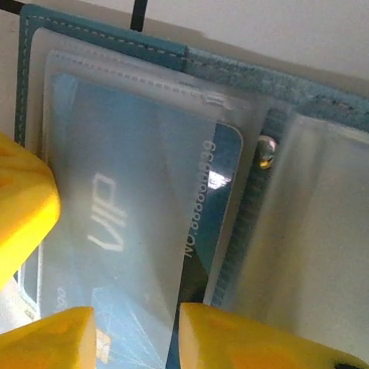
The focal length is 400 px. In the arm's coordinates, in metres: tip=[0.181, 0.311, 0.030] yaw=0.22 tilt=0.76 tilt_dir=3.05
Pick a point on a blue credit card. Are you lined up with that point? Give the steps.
Blue credit card: at (138, 195)
Where the gripper would land, going straight down: (158, 310)
Gap right in the picture ≈ -0.004 m
Gap up in the picture ≈ 0.030 m
Picture right, in the arm's axes = (cos(yaw), sin(yaw)) = (cos(0.22), sin(0.22)) = (0.976, 0.218)
Picture up, in the arm's axes = (-sin(yaw), cos(yaw)) = (-0.218, 0.976)
Move = gap right * picture right + gap up * picture up = -0.004 * (0.976, 0.218) + 0.030 * (-0.218, 0.976) = (-0.010, 0.028) m
Goal = tip + move = (0.181, 0.311) + (-0.010, 0.028) = (0.171, 0.339) m
Distance to move = sqrt((-0.010)^2 + 0.028^2) = 0.030 m
Lined up (within 0.02 m)? 0.030 >= 0.02, so no
